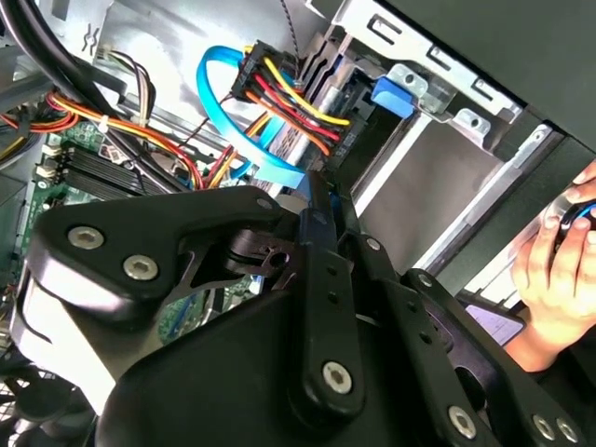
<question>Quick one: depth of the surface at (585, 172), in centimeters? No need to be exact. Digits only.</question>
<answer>34</answer>
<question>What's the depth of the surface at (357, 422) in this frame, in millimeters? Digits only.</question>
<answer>66</answer>
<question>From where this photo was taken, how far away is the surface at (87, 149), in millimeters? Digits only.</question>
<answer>292</answer>
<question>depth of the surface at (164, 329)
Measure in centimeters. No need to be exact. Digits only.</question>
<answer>40</answer>
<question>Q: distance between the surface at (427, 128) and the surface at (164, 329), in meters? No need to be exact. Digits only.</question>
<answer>0.33</answer>
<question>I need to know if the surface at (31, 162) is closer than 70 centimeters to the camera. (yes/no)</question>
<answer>Yes</answer>
